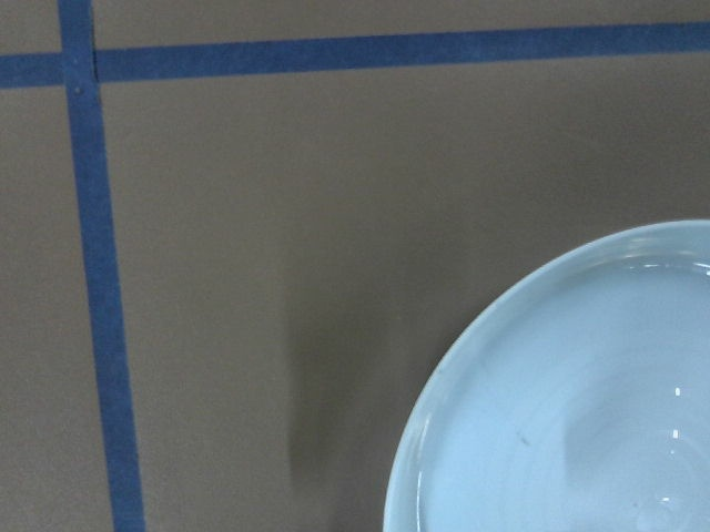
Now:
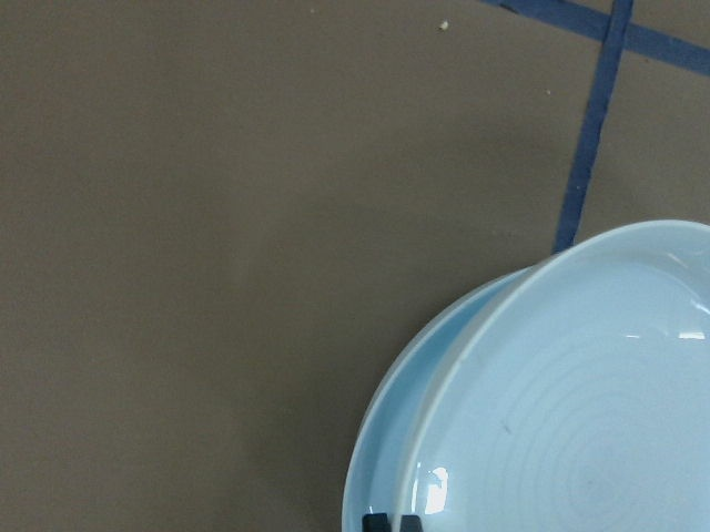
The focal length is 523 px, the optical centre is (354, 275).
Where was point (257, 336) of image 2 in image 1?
out of view
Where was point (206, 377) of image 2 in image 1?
out of view
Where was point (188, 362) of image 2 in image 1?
out of view
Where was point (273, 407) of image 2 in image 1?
out of view
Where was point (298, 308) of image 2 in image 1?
out of view
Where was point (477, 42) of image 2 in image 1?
out of view
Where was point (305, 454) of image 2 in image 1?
out of view
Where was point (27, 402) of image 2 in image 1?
out of view
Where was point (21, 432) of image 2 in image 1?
out of view
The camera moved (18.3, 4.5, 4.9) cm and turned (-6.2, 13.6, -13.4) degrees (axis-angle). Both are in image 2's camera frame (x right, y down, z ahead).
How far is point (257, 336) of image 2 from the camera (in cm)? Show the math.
Match in image 1: out of view, so can't triangulate
Estimated depth: about 19.2 cm
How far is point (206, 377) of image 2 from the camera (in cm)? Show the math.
Match in image 1: out of view, so can't triangulate
Estimated depth: about 19.0 cm
